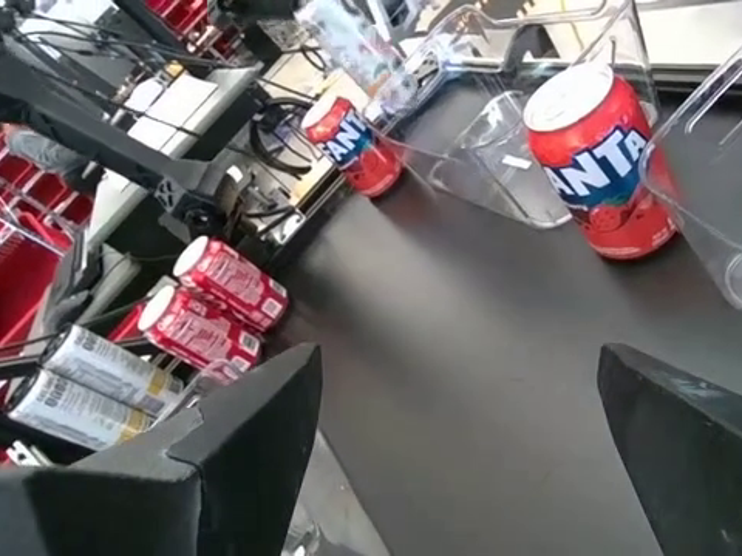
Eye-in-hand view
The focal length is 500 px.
1. Up or down from the gripper's aim in the wrist cam: how far to the red can?
Up 29 millimetres.
2. Would the hand remain short of the red can following a 400 millimetres forward move along its axis? (yes/no)
No.
3. Is the red can rightward of where the gripper currently is? (yes/no)
Yes.
